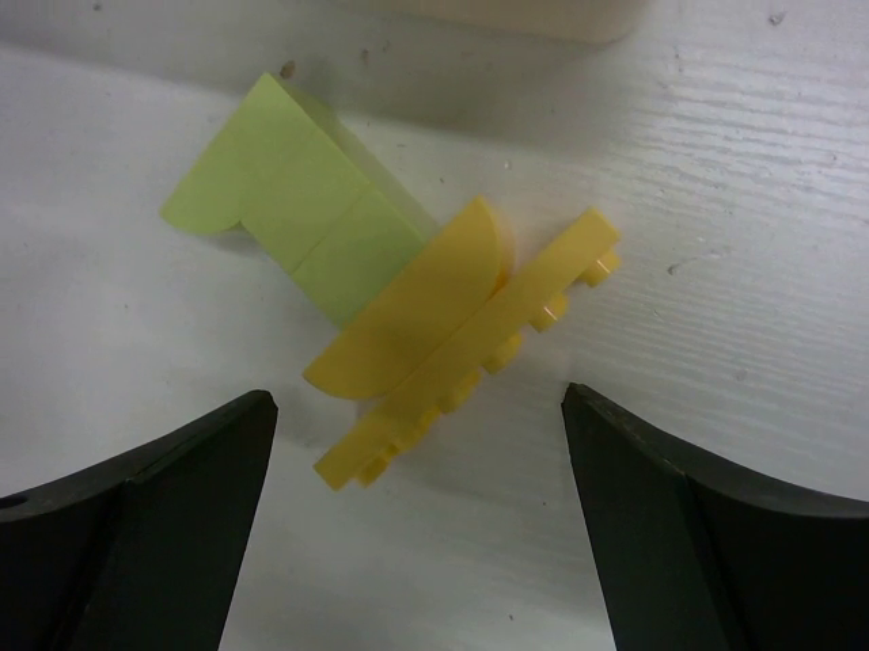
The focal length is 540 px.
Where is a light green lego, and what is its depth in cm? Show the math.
Position in the image: (281, 172)
Endpoints: (213, 138), (392, 275)
Apparent span = √((392 - 213)² + (275 - 138)²) = 225 px
True span ≈ 5.7 cm
Distance from the camera = focal length × true span / apparent span = 540 × 5.7 / 225 = 13.7 cm
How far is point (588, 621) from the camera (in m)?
0.16
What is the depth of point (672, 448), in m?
0.10
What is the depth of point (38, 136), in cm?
18.1
